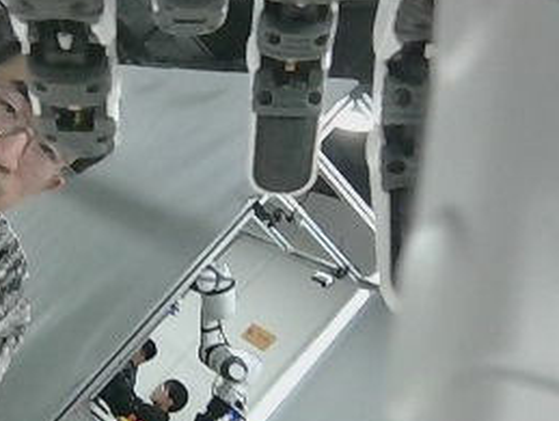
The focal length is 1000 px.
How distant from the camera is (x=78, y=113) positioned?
0.199 meters

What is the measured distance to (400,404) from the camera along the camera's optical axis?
0.077m

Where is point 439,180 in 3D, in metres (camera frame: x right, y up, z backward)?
(0.012, 0.002, -0.078)

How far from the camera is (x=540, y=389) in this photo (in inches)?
2.81

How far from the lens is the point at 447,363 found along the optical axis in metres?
0.074

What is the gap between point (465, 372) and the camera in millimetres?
73

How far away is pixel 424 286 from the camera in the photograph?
7.7 centimetres

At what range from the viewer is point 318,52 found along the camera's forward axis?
0.210 metres

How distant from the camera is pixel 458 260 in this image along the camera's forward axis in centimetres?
7.5

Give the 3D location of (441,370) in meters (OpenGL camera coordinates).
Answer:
(0.012, -0.012, -0.074)

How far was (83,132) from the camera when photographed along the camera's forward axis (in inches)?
8.00
